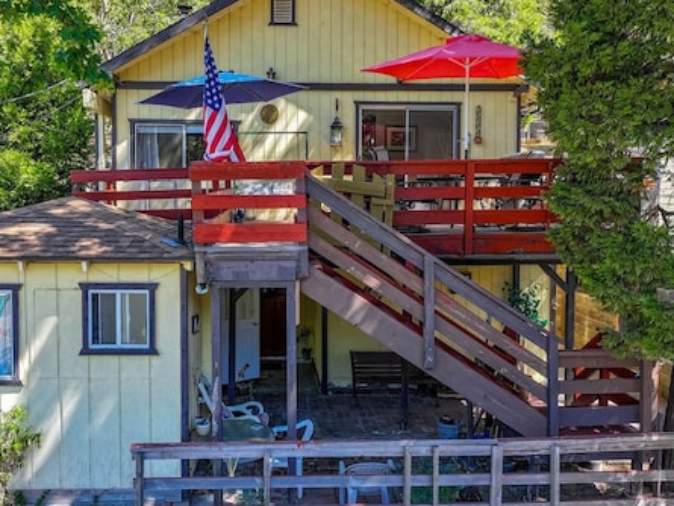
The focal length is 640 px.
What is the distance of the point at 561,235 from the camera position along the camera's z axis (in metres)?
6.59

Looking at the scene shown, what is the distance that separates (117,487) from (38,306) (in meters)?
2.16

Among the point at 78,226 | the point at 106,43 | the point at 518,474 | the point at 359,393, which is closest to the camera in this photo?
the point at 518,474

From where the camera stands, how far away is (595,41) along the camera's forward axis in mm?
6043

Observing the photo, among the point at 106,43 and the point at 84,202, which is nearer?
the point at 84,202

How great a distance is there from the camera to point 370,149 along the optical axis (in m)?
11.0

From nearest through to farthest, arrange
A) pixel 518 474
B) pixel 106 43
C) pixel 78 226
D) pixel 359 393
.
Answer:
1. pixel 518 474
2. pixel 78 226
3. pixel 359 393
4. pixel 106 43

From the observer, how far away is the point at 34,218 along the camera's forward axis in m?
7.81

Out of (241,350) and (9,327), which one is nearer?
(9,327)

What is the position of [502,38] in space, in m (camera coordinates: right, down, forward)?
(4.99, -6.50, 19.34)

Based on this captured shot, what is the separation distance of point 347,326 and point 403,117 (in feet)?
12.1

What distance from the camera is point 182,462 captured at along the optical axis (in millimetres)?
7084

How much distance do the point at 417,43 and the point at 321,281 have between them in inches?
238

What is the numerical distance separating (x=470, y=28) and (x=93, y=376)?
630 inches

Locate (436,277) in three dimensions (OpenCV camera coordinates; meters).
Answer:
(1.02, 0.25, 6.59)

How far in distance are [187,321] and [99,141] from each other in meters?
6.38

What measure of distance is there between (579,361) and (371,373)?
4014mm

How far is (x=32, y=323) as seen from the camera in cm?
695

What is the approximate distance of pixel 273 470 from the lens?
709cm

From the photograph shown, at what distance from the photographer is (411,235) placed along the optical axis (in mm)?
7956

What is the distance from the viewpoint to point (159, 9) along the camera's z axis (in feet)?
80.7

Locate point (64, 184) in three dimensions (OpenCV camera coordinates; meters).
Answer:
(-7.09, -1.79, 16.31)

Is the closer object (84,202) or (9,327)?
(9,327)
